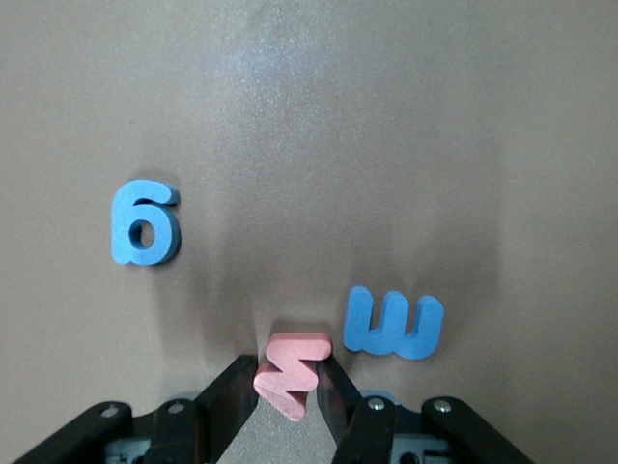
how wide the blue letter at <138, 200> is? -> 0.024 meters
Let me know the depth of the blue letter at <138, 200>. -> 0.142 meters
